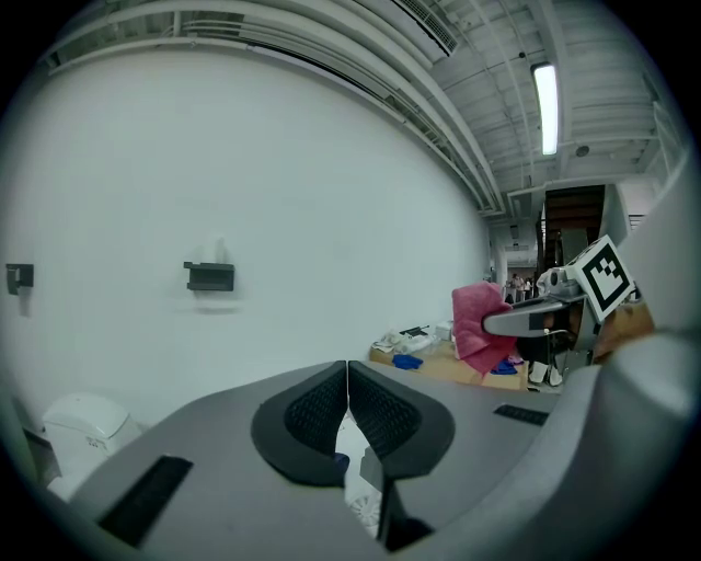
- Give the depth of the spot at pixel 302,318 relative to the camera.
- Maybe 719 mm.
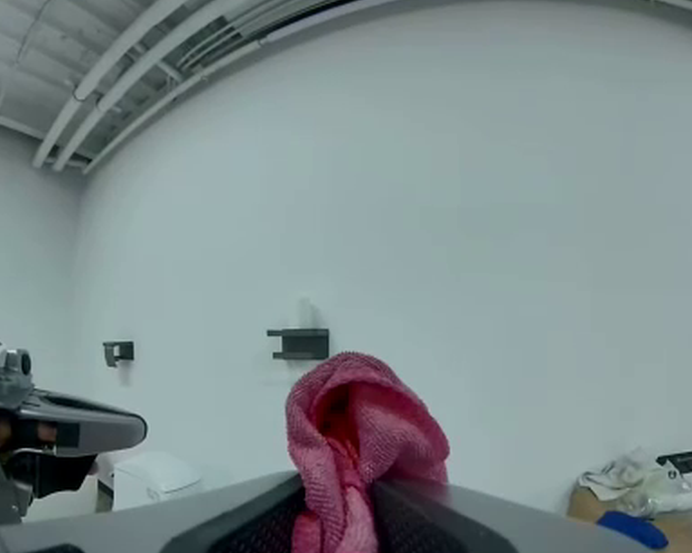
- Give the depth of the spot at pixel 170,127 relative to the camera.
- Maybe 1426 mm.
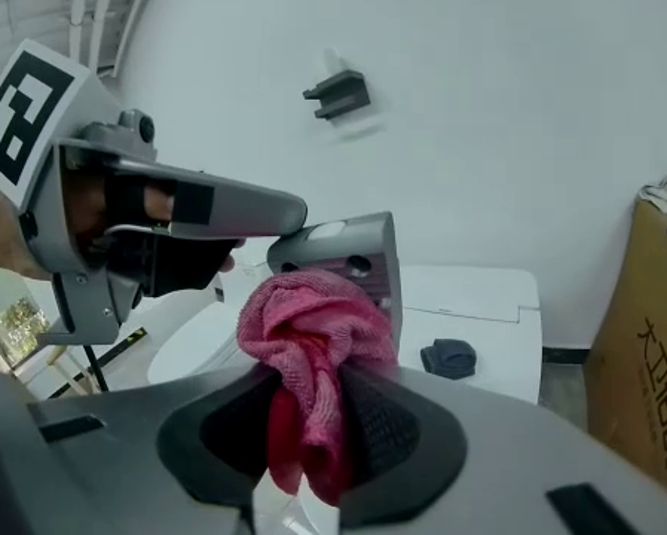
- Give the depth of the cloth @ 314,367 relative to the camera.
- Maybe 99 mm.
